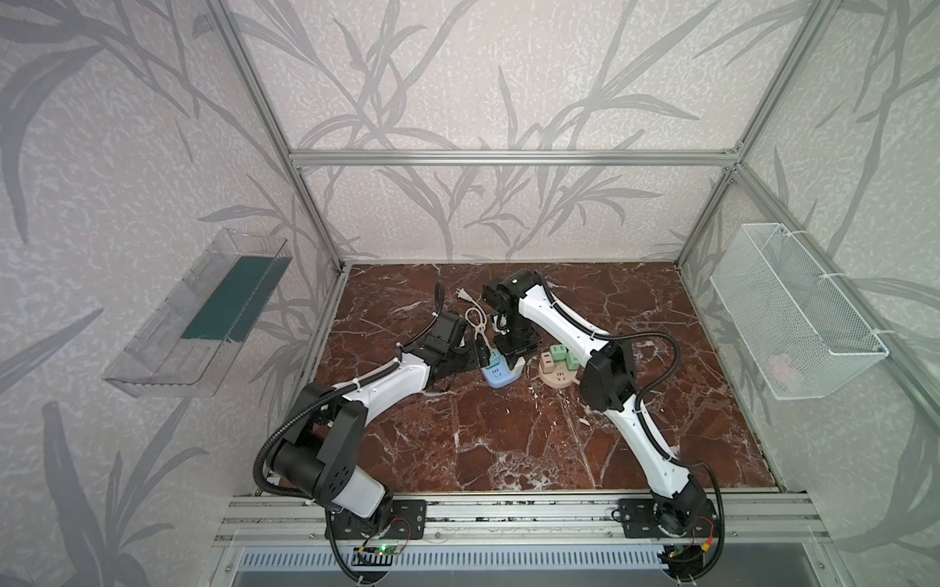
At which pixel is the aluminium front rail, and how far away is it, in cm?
(409, 520), 74.6 cm
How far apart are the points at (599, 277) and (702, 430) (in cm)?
53.6
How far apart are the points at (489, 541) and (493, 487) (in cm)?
9.9
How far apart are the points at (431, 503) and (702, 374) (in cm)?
76.3
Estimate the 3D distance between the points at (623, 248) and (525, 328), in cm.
65.2
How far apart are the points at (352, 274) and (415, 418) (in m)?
0.57
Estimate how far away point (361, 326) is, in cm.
107.6
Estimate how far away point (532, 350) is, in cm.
84.6
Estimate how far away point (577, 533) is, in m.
0.74
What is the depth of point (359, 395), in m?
0.49
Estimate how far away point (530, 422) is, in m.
0.89
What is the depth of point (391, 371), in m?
0.58
